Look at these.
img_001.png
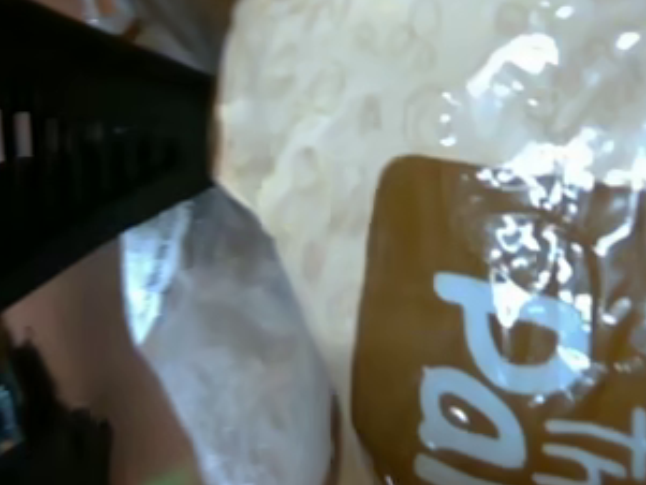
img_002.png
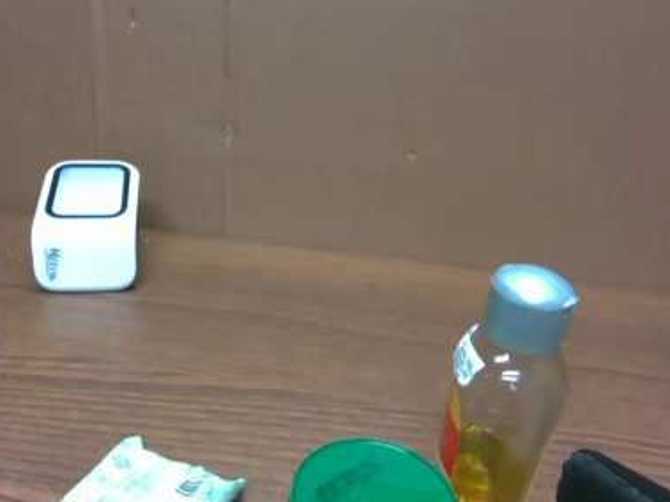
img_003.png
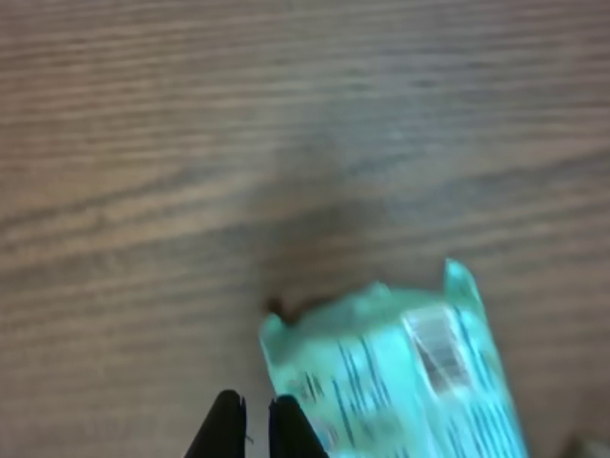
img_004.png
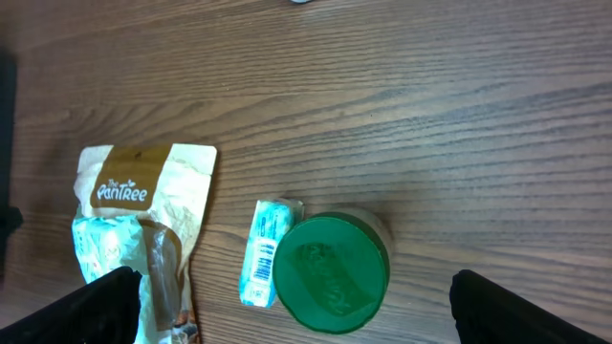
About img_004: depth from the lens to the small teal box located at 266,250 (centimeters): 22
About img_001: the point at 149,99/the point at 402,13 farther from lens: point at 149,99
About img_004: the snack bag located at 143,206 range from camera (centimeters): 26
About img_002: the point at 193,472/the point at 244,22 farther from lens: point at 244,22
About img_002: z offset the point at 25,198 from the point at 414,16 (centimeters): 12
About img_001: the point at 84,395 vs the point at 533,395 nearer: point at 533,395
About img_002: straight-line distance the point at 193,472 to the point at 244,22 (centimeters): 43
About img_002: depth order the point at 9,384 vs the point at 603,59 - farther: point at 603,59
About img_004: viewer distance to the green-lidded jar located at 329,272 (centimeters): 17
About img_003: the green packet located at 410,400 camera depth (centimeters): 16
